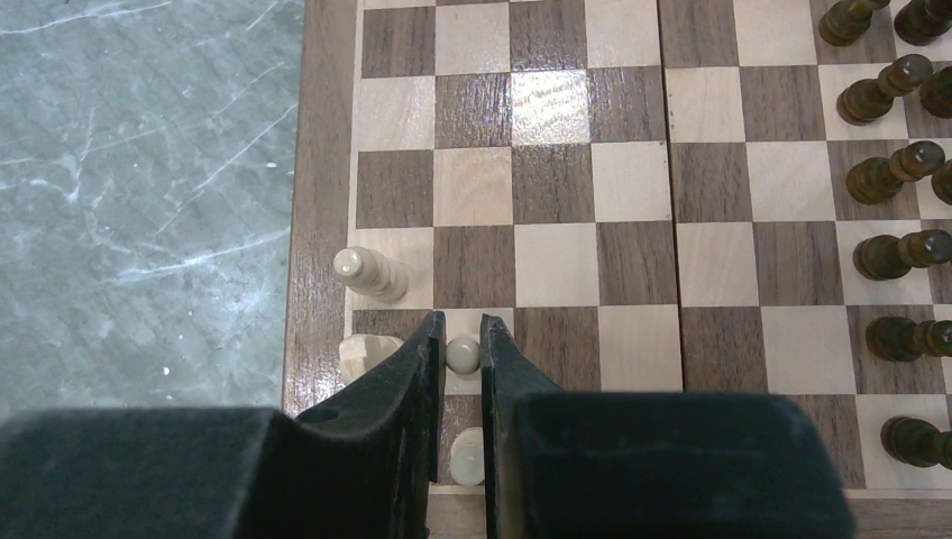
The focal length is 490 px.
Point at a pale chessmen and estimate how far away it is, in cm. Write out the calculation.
Location: (372, 274)
Edge pixels: (363, 294), (377, 251)
Apparent size = sqrt((377 - 363)^2 + (294 - 251)^2) = 45 px
True size ≈ 1.4 cm
Distance = focal length * true size / apparent size = 490 * 1.4 / 45 = 15.2 cm
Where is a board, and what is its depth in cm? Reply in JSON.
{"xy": [603, 152], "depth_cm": 18.3}
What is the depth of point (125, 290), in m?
0.211
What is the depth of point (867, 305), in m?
0.169
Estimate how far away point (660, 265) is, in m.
0.175
